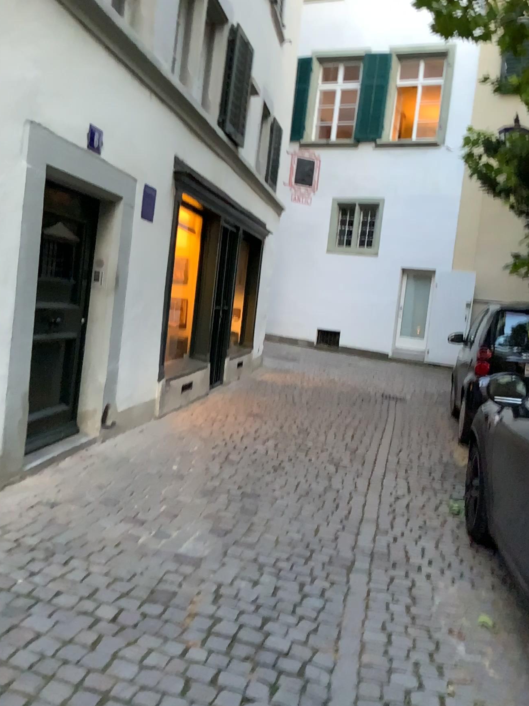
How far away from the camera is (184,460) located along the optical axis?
15.8 feet

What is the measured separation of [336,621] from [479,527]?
40.6 inches

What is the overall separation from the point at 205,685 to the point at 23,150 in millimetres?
2763

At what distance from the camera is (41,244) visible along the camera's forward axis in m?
4.14

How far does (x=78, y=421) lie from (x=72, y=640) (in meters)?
2.83

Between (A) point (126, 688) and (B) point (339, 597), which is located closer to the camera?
(A) point (126, 688)

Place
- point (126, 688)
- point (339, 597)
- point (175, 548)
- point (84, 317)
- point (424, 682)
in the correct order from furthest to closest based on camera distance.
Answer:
point (84, 317) → point (175, 548) → point (339, 597) → point (424, 682) → point (126, 688)

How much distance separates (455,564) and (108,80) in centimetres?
377

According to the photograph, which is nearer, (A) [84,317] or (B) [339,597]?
(B) [339,597]

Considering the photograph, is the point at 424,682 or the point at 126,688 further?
the point at 424,682

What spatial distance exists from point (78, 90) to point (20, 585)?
9.62ft

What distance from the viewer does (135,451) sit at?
488 centimetres

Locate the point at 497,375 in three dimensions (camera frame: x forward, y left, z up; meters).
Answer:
(3.12, -1.12, -0.11)

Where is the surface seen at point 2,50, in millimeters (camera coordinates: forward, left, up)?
(3148, 1298, 1497)

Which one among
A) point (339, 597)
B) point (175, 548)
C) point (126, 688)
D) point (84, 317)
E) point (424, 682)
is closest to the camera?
point (126, 688)

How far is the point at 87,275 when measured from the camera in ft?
15.7

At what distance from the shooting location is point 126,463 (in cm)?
455

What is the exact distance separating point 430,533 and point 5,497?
2451mm

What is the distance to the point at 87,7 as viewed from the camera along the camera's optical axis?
398 centimetres

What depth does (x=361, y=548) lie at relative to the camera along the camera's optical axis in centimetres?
356

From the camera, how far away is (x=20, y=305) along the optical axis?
3.54 meters

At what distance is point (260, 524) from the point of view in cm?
372

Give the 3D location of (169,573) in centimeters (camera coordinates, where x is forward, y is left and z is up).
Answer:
(294, 43, -99)
